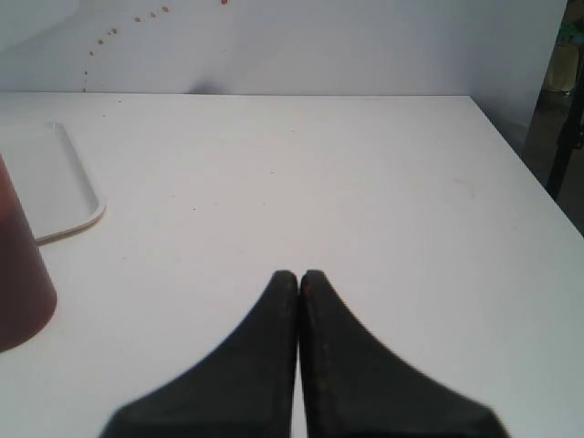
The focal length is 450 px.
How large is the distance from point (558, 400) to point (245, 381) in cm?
29.6

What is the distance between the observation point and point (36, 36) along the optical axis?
65.7 centimetres

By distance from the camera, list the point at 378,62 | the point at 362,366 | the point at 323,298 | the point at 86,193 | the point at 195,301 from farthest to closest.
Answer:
the point at 378,62, the point at 86,193, the point at 195,301, the point at 323,298, the point at 362,366

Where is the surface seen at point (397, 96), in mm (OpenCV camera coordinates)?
(167, -164, 714)

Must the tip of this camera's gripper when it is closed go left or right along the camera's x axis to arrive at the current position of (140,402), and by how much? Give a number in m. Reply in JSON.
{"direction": "left", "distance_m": 0.021}

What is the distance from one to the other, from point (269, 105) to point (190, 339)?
437 millimetres

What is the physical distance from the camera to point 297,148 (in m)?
0.565

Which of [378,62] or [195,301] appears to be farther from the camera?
[378,62]

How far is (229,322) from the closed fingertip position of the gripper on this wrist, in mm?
225

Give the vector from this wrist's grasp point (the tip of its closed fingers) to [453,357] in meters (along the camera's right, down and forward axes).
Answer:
(0.109, 0.074, 0.189)

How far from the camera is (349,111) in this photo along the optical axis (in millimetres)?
663

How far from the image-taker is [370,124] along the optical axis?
2.056 ft

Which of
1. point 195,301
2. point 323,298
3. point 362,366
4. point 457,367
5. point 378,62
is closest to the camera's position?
point 362,366

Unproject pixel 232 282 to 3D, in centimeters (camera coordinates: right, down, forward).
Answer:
(-4.8, 6.7, 36.7)

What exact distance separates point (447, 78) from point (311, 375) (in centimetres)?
69.0

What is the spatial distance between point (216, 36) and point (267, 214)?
34.2 cm

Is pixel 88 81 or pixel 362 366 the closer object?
pixel 362 366

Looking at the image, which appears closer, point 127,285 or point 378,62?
point 127,285

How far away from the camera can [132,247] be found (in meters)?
0.403

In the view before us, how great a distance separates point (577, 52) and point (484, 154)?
2.580 metres

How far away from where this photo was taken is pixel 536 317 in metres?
0.340

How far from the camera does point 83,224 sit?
1.388 ft

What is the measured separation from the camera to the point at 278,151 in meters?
0.555

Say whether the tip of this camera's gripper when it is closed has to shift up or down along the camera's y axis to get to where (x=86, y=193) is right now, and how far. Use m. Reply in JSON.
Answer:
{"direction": "up", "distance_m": 0.040}

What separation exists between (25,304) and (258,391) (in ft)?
1.029

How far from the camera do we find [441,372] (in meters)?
0.299

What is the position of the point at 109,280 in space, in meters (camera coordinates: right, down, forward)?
(-0.148, 0.066, 0.368)
